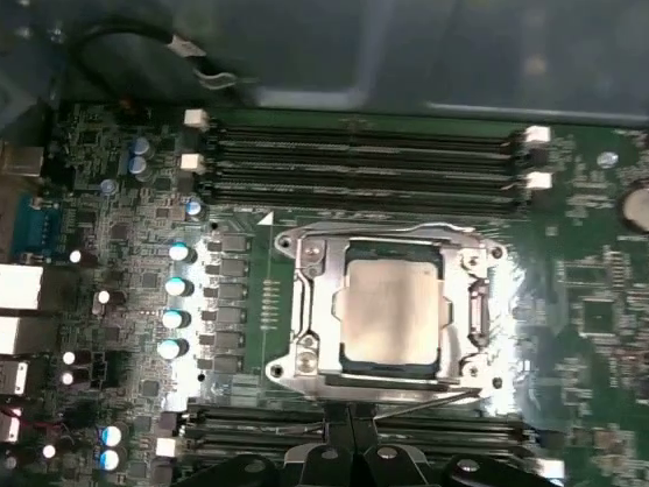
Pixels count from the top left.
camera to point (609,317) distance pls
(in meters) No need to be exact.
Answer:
Point (609,317) sits about 0.20 meters away.
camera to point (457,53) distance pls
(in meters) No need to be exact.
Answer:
Point (457,53) sits about 0.17 meters away.
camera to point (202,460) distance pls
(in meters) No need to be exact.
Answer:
Point (202,460) sits about 0.18 meters away.
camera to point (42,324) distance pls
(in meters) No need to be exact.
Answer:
Point (42,324) sits about 0.19 meters away.
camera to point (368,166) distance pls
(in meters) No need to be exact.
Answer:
Point (368,166) sits about 0.21 meters away.
